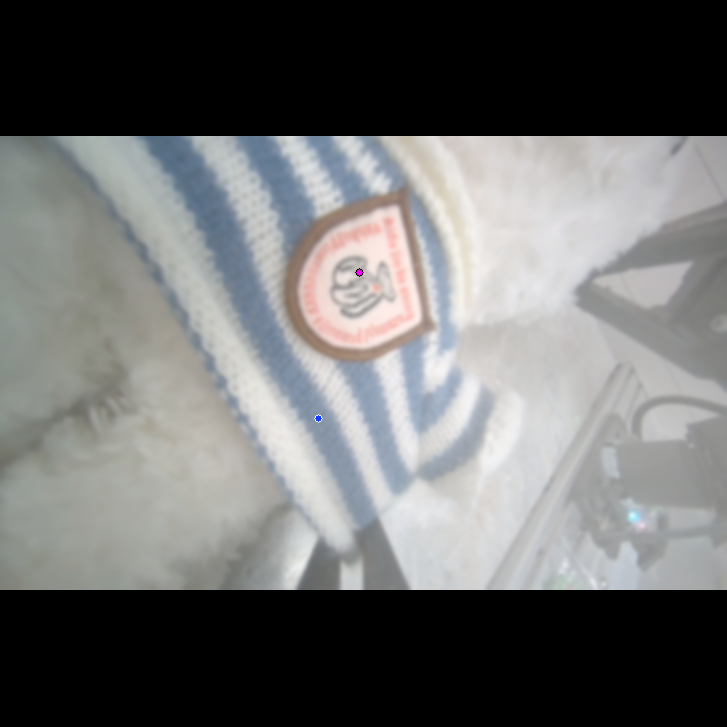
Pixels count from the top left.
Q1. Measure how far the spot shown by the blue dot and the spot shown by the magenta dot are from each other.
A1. Straight line: 3.6 centimetres.

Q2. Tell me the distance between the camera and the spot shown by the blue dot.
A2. 6.8 centimetres or so.

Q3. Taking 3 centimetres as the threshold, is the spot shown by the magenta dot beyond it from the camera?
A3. yes

